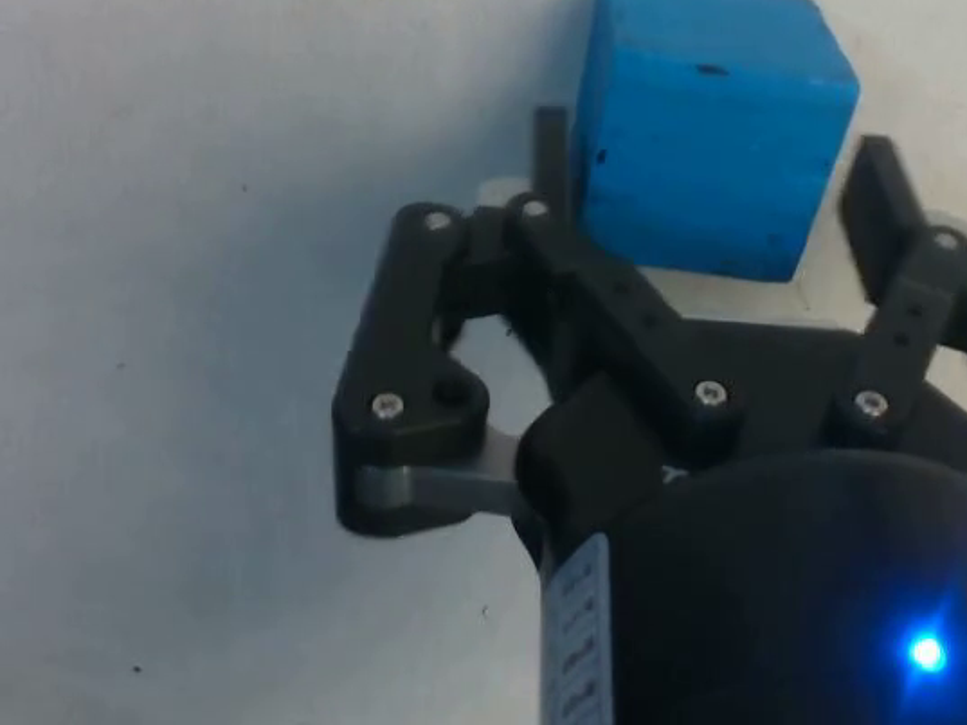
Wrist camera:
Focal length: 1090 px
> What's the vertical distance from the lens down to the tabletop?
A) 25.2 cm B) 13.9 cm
A
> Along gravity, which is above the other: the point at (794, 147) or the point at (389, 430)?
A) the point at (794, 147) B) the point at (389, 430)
B
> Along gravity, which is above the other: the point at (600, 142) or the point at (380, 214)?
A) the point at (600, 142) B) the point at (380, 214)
A
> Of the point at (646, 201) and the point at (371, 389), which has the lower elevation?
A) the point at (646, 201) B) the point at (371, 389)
A
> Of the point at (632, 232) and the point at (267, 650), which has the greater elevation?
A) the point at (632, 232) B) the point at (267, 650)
A
